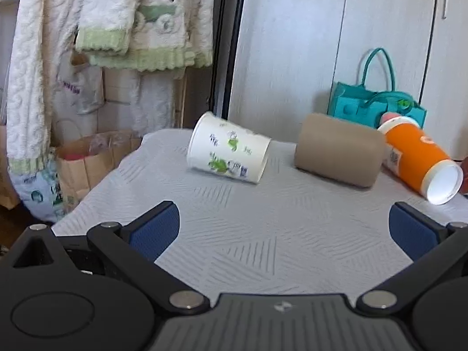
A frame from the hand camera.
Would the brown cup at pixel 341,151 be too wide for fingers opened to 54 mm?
Yes
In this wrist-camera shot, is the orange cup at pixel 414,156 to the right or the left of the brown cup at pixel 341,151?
Right
